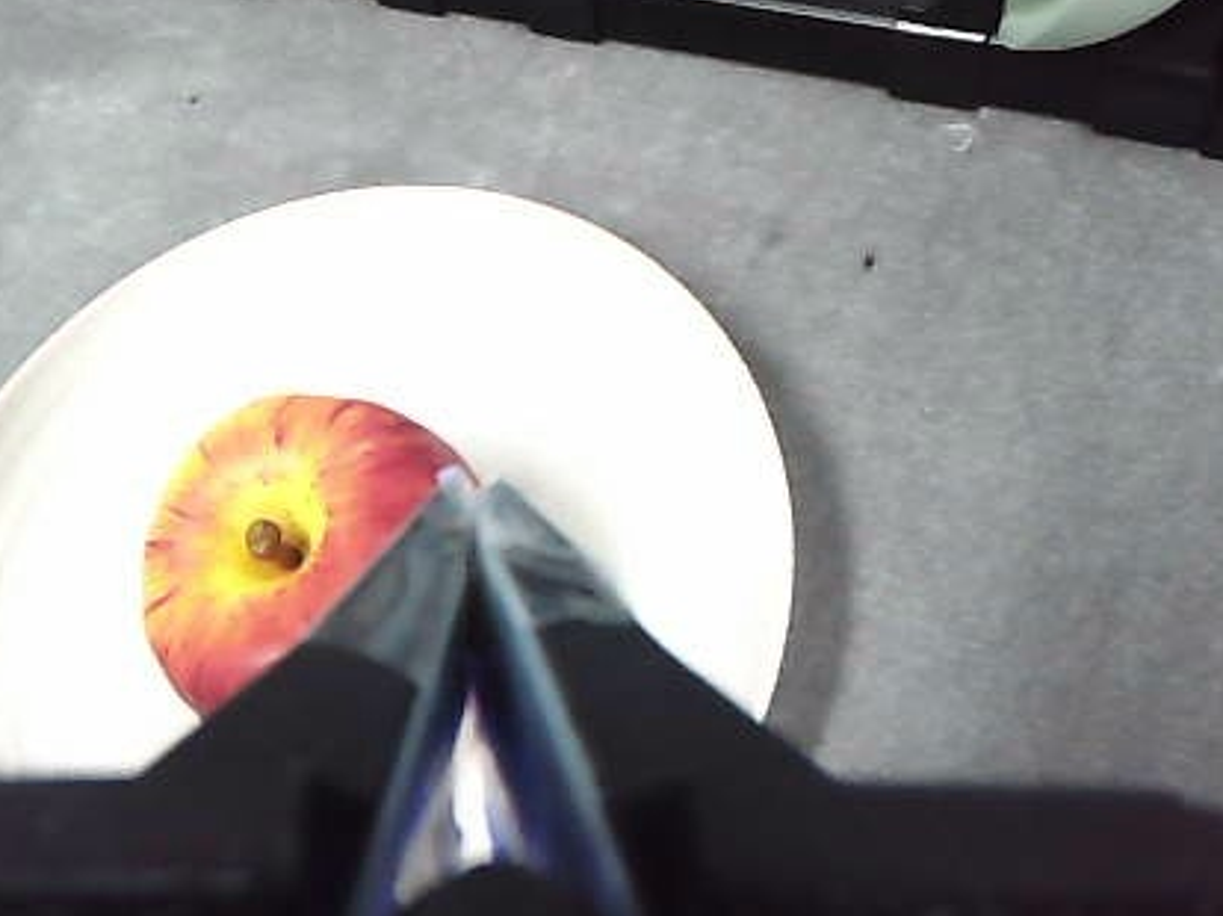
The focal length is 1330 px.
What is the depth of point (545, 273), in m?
0.326
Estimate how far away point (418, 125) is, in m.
0.394
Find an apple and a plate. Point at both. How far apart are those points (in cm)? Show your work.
Apple: at (296, 489), depth ≈ 25.0 cm
Plate: at (494, 317), depth ≈ 33.2 cm
Difference in the image plane ≈ 4.8 cm
Depth difference = 33.2 - 25.0 = 8.2 cm
Distance = sqrt(difference in the image plane^2 + depth difference^2) = sqrt(4.8^2 + 8.2^2) = 9.5 cm
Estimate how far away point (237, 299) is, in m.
0.347
